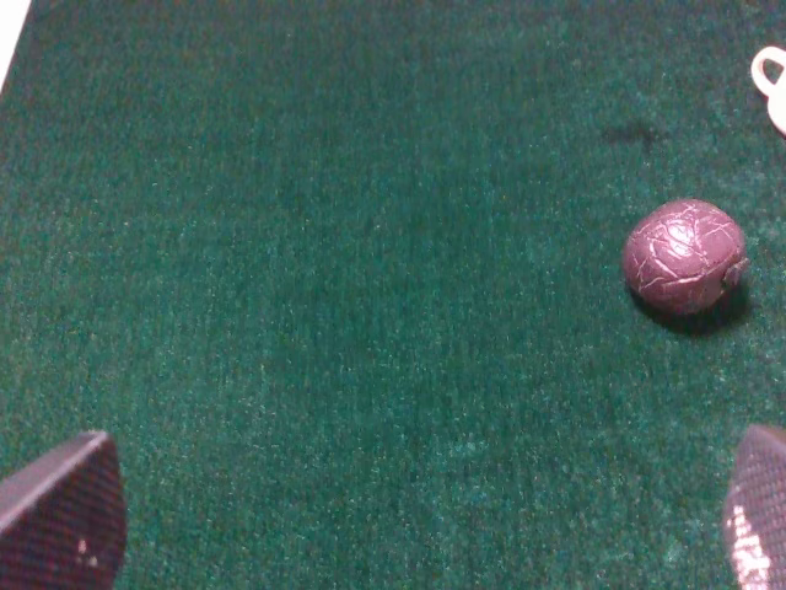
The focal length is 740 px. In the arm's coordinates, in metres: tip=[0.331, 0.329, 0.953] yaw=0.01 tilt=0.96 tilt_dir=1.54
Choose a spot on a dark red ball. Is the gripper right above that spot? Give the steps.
Dark red ball: pixel (684, 255)
Going straight down, the gripper lands: below the picture
Gap right in the picture: about 0.151 m
Gap up in the picture: about 0.178 m
Picture right, in the arm's axes = (cos(yaw), sin(yaw)) = (cos(0.01), sin(0.01)) = (1.000, 0.010)
Picture up, in the arm's axes = (-sin(yaw), cos(yaw)) = (-0.010, 1.000)
Move = gap right * picture right + gap up * picture up = 0.151 * (1.000, 0.010) + 0.178 * (-0.010, 1.000) = (0.149, 0.180) m
Goal = tip + move = (0.331, 0.329) + (0.149, 0.180) = (0.480, 0.509) m
Length of the move = sqrt(0.149^2 + 0.180^2) = 0.234 m
Lined up (within 0.02 m)? 0.234 >= 0.02, so no
